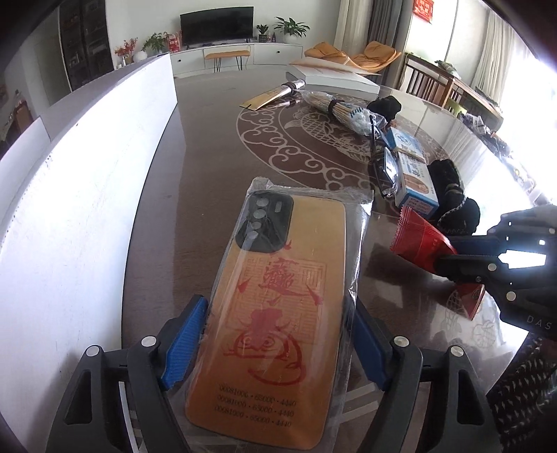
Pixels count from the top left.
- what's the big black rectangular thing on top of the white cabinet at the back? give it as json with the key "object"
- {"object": "tv"}
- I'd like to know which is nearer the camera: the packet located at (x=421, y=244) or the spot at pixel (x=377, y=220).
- That would be the packet located at (x=421, y=244).
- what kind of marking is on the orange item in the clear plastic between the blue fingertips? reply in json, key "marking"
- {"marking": "red cartoon-like drawing with red characters"}
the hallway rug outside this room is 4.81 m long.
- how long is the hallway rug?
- 4.81 m
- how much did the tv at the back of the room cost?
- i can't tell what the tv cost from a photo.
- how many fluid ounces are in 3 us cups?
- there are 24 us fluid ounces in 3 us cups.
